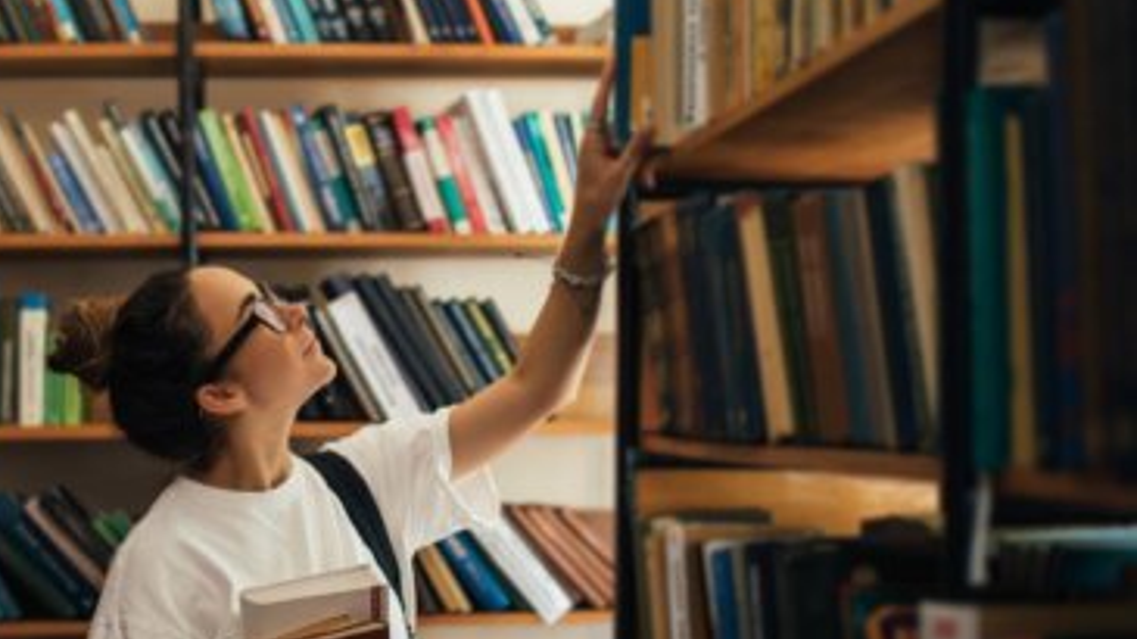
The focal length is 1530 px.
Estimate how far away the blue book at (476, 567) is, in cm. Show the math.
Endpoints: (451, 536), (500, 610)
Physical size: about 18.9 cm
Size in pixels = sqrt((500 - 451)^2 + (610 - 536)^2) = 89 px
Depth = focal length * physical size / size in pixels = 1530 * 18.9 / 89 = 324.9 cm
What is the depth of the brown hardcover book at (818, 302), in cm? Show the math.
Endpoints: (805, 192), (836, 443)
Physical size: about 22.4 cm
Size in pixels = sqrt((836 - 805)^2 + (443 - 192)^2) = 253 px
Depth = focal length * physical size / size in pixels = 1530 * 22.4 / 253 = 135.5 cm
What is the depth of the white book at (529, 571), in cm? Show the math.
Endpoints: (487, 525), (563, 617)
Physical size: about 25.2 cm
Size in pixels = sqrt((563 - 487)^2 + (617 - 525)^2) = 119 px
Depth = focal length * physical size / size in pixels = 1530 * 25.2 / 119 = 324.0 cm
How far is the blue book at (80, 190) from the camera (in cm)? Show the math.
Endpoints: (56, 138), (101, 232)
Physical size: about 22.0 cm
Size in pixels = sqrt((101 - 56)^2 + (232 - 138)^2) = 104 px
Depth = focal length * physical size / size in pixels = 1530 * 22.0 / 104 = 323.7 cm
